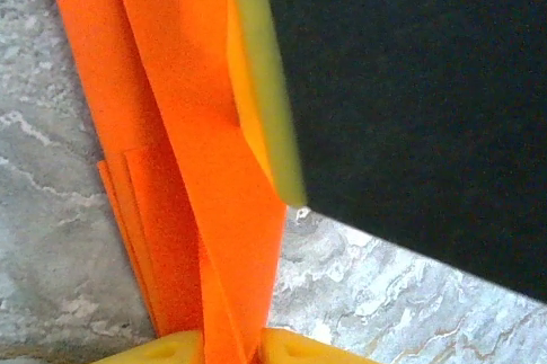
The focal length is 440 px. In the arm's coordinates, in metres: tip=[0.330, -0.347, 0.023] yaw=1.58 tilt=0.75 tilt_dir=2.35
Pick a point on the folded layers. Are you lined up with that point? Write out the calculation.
Folded layers: pixel (195, 142)
Spot straight below the gripper: (226, 353)
Gap right in the image ≈ -0.012 m
Gap up in the image ≈ 0.043 m
Image right, in the arm's axes = (cos(yaw), sin(yaw)) = (cos(1.58), sin(1.58)) = (-0.009, 1.000)
Image up, in the arm's axes = (-sin(yaw), cos(yaw)) = (-1.000, -0.009)
Move = gap right × image right + gap up × image up = -0.012 × (-0.009, 1.000) + 0.043 × (-1.000, -0.009) = (-0.043, -0.012) m
Goal = tip + move = (0.330, -0.347) + (-0.043, -0.012) = (0.287, -0.359) m
Length of the move = √((-0.043)² + (-0.012)²) = 0.045 m
Lined up (within 0.02 m)? 0.045 ≥ 0.02, so no
